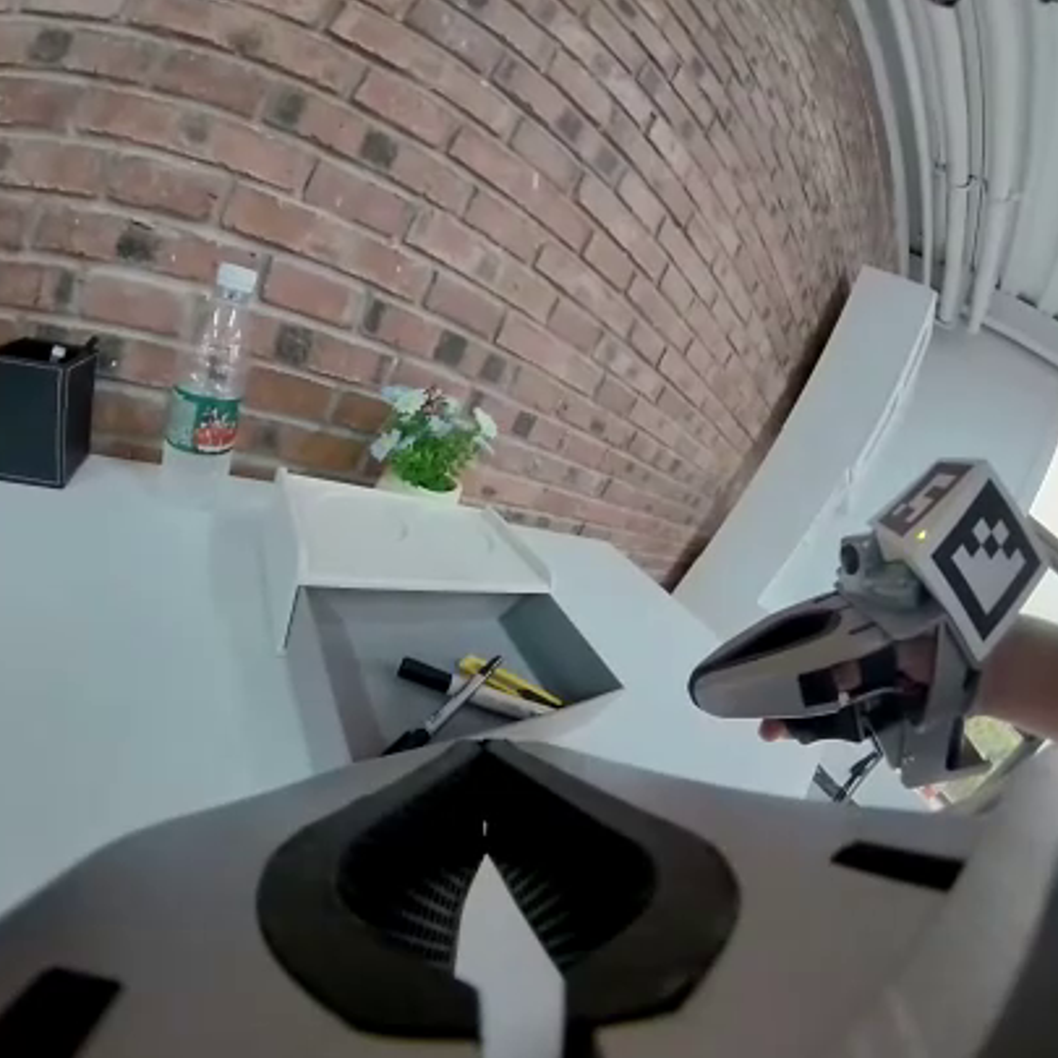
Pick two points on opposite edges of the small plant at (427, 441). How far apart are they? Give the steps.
Physical size ≈ 10.9 cm
Edges: (387, 422), (472, 462)
Size in pixels = √((472 − 387)² + (462 − 422)²) = 94 px
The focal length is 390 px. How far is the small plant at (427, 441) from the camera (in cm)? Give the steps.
Distance = focal length × physical size / size in pixels = 390 × 10.9 / 94 = 45.2 cm
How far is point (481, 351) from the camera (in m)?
0.523
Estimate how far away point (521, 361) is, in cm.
56.4
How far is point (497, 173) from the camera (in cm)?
38.1
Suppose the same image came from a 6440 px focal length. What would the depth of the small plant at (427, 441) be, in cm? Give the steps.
Distance = focal length × physical size / size in pixels = 6440 × 10.9 / 94 = 746.8 cm
